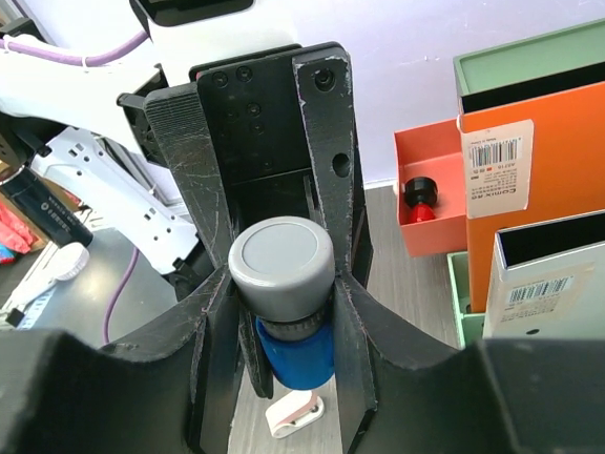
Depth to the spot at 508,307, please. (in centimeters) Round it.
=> 22cm
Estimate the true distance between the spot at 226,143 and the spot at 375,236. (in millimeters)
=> 482mm
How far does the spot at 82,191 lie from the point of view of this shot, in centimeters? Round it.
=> 46cm
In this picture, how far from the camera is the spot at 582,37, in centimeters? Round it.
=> 44cm
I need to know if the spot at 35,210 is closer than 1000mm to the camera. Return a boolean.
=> True
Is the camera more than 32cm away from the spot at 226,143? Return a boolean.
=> False
